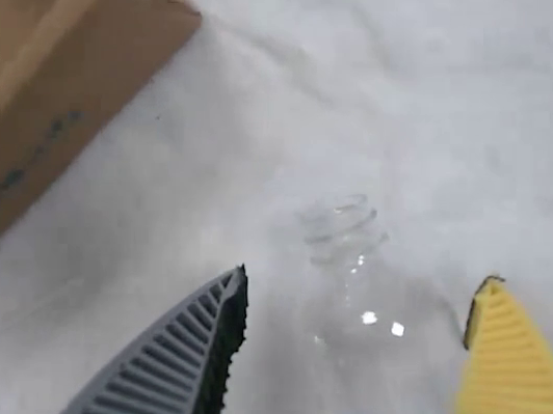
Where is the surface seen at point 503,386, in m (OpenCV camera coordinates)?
(0.043, 0.034, 0.089)

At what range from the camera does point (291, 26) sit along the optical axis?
0.12m

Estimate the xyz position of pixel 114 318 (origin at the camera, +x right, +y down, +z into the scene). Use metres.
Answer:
(-0.053, 0.036, 0.154)

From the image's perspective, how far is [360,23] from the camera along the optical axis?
0.12 meters

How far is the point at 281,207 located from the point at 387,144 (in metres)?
0.04

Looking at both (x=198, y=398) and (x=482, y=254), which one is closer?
(x=198, y=398)

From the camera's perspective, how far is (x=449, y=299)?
141 millimetres

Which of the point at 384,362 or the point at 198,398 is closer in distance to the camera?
the point at 198,398

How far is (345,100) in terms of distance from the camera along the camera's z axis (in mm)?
124

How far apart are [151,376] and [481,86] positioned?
0.10m

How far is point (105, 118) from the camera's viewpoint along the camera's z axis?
5.22 inches

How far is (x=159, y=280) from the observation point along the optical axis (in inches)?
5.84

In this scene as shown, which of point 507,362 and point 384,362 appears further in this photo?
point 384,362

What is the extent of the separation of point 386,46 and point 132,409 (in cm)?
9.9

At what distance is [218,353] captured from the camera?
0.336 ft

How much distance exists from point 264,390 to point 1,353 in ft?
0.30

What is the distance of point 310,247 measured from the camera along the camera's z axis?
14.2 cm

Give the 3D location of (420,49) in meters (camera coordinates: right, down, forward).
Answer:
(0.036, -0.039, 0.118)

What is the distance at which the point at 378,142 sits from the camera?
0.13 meters

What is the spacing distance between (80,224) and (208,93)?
0.06 metres

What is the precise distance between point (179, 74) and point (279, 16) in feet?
0.10
